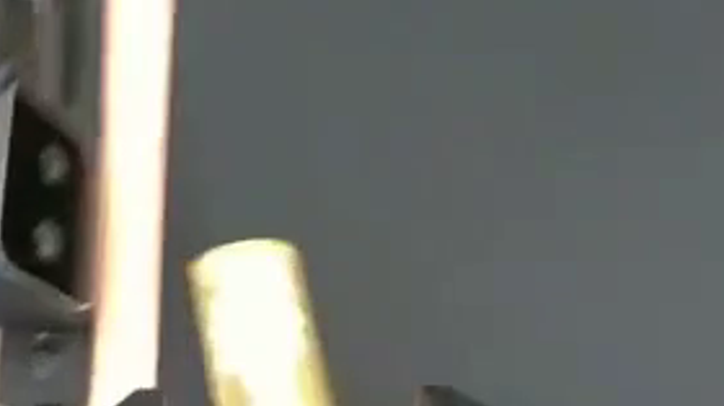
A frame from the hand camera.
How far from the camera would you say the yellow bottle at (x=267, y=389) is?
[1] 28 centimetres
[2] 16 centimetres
[2]
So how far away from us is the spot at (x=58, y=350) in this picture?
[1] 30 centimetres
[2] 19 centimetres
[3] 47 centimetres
[2]
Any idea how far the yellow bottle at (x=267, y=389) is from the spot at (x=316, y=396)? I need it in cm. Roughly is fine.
1 centimetre.
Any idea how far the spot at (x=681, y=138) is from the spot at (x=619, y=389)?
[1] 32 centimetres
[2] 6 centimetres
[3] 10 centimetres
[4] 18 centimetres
[2]
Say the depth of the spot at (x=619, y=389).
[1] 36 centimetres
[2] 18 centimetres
[2]
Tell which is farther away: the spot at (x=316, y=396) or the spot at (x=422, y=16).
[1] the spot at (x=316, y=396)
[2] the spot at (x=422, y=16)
[2]
